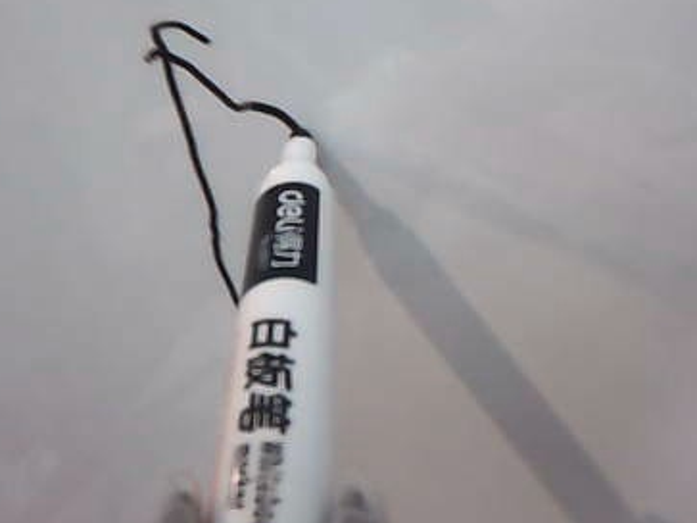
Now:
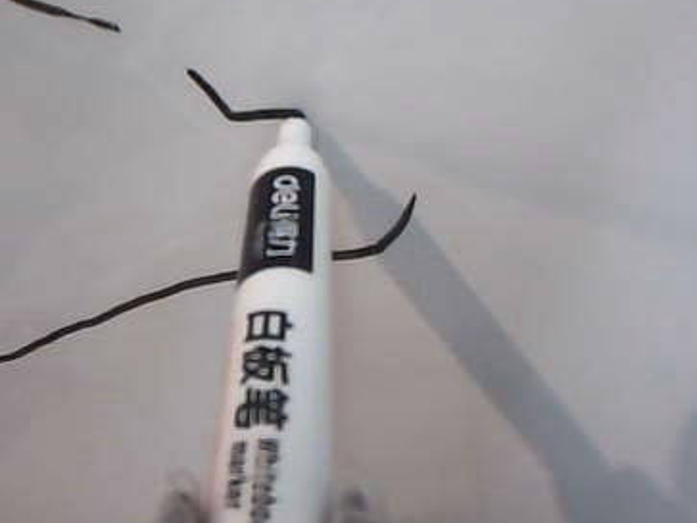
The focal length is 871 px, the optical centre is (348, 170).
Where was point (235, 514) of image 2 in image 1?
on the gripper
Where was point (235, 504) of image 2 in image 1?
on the gripper
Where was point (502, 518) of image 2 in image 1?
out of view
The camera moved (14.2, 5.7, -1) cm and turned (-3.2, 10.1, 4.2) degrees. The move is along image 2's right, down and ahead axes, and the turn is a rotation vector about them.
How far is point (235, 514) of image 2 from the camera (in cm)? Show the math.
Match in image 1: it moves with the camera, so can't triangulate
Depth ≈ 8.8 cm
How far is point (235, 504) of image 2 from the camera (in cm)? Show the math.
Match in image 1: it moves with the camera, so can't triangulate
Depth ≈ 8.9 cm
